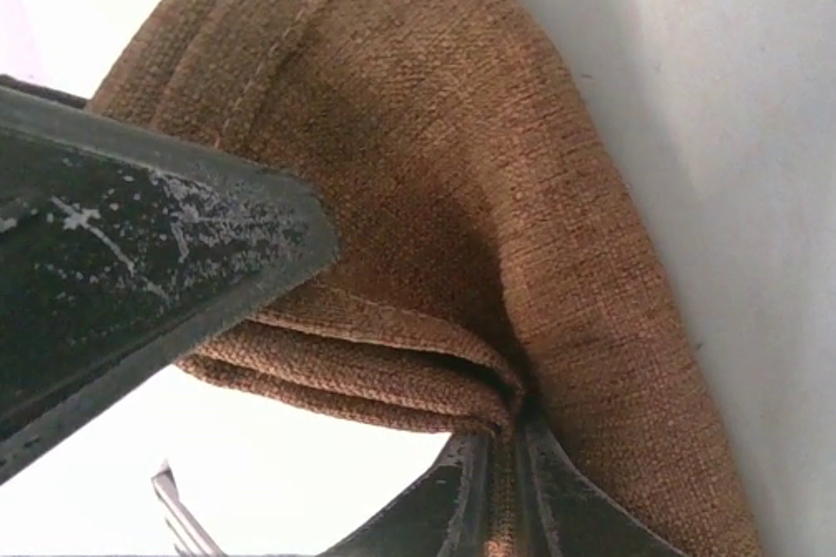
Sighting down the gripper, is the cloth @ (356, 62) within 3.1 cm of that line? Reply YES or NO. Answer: NO
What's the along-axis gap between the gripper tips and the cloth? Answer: 3 cm
